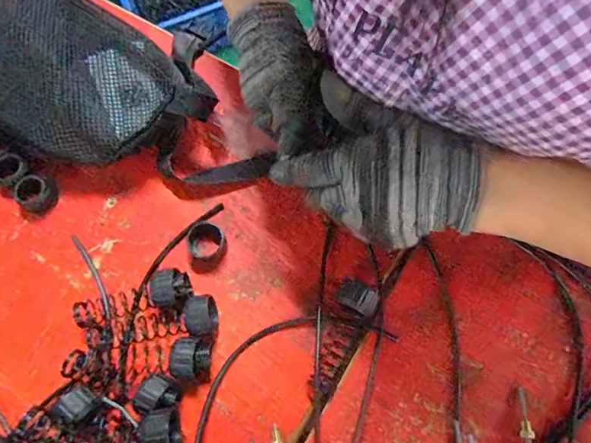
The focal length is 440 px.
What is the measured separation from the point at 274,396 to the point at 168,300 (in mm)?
112

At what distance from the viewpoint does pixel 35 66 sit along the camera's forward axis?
0.46 meters

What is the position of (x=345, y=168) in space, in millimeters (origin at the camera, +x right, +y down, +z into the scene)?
(31, -32, 267)

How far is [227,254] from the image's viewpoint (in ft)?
1.25

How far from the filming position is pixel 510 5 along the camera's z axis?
0.631 ft

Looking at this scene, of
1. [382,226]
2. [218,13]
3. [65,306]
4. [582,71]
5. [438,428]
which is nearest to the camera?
[582,71]

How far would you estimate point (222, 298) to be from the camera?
367 mm

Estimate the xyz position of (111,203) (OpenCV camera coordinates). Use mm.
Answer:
(-166, -16, 404)

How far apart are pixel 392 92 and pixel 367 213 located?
8.1 cm

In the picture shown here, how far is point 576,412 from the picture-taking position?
0.31m

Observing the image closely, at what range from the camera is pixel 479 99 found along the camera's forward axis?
0.23m

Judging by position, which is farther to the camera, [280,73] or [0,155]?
[0,155]

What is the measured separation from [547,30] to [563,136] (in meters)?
0.06

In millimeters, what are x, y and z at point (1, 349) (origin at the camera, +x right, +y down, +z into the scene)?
(-239, 105, 366)

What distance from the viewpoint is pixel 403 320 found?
1.118 ft

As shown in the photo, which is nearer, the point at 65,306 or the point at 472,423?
the point at 472,423

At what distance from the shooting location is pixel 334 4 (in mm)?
256

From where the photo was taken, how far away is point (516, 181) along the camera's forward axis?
13.76 inches

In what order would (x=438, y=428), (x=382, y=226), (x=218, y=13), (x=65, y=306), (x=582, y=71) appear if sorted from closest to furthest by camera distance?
(x=582, y=71), (x=382, y=226), (x=438, y=428), (x=65, y=306), (x=218, y=13)

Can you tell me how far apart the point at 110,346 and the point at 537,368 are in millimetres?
330

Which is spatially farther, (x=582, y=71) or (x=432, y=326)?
(x=432, y=326)

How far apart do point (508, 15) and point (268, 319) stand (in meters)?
0.27

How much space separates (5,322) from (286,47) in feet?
1.05
